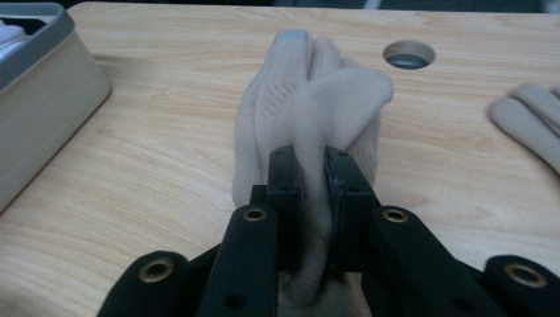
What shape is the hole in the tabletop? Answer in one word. Round
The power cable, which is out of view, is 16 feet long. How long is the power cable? 16 feet
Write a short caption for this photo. A black gripper pinches a beige glove above a light wood-grain table.
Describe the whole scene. A black two-jawed gripper is holding a beige fabric glove over a table with a light wood-grain top. A pale bin with a grey rim stands on the left, with something white inside it. More glove-like fabric lies at the right edge, and there is a hole in the tabletop towards the back.
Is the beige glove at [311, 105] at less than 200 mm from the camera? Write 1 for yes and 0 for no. 1
